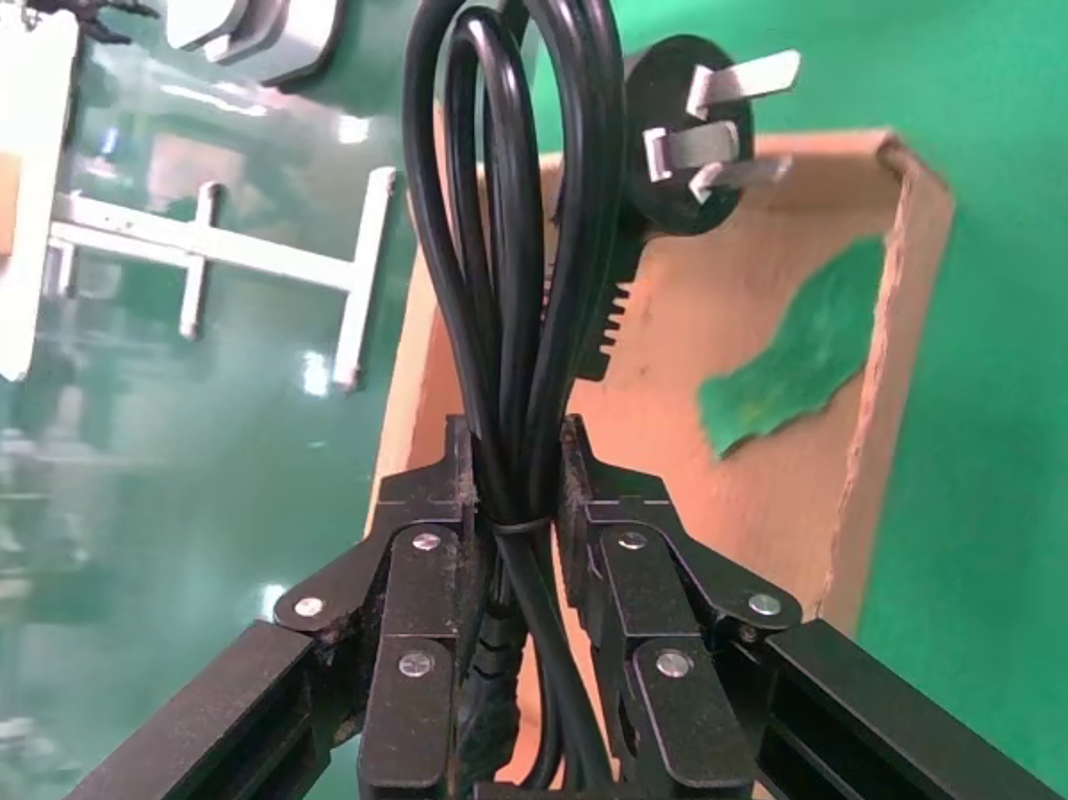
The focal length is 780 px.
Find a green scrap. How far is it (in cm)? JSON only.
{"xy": [790, 348], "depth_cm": 25.2}
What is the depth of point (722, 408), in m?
0.268
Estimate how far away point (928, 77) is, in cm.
22.2
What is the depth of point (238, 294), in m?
0.532
